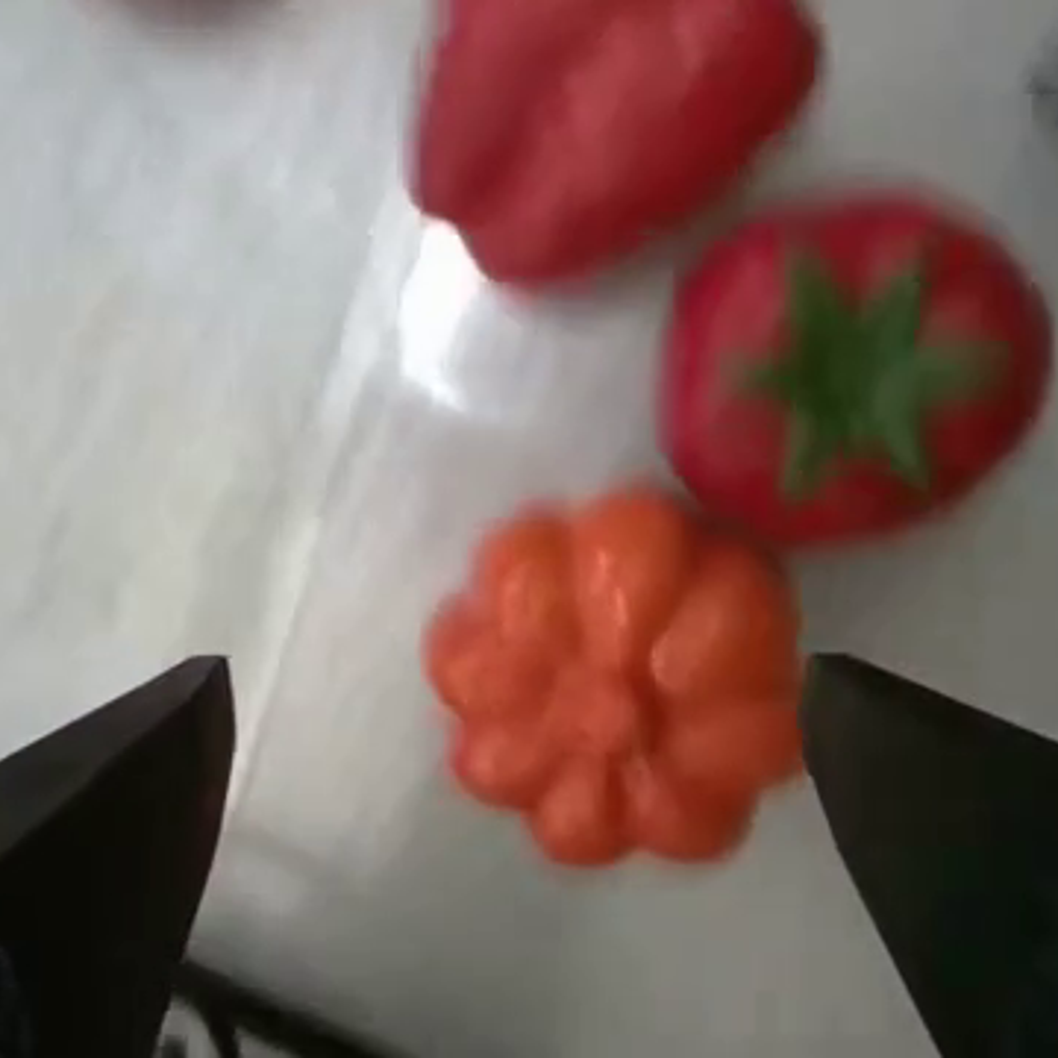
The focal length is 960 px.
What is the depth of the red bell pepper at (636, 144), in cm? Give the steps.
Actual size ≈ 6.5 cm
Edge pixels: (415, 144), (771, 144)
Apparent size = 771 - 415 = 356 px
Distance from the camera = focal length * actual size / apparent size = 960 * 6.5 / 356 = 17.5 cm
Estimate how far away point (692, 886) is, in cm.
24.5
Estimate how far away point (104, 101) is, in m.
0.241
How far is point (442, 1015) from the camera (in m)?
0.266
